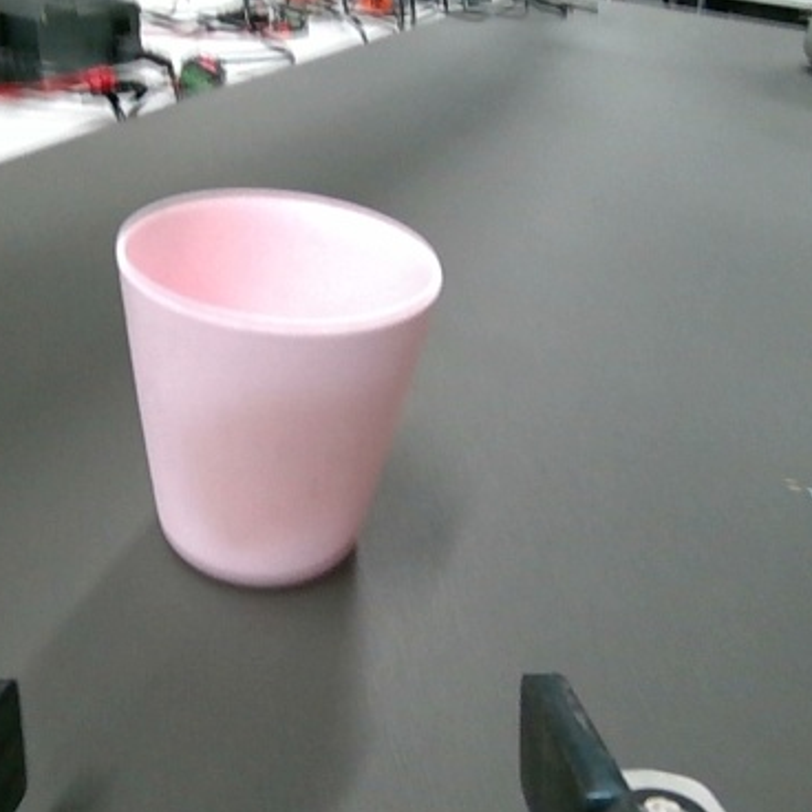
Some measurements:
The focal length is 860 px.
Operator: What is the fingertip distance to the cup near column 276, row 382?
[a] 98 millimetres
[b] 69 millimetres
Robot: [b]
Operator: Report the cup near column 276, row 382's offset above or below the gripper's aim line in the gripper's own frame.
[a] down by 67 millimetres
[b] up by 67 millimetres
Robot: [b]
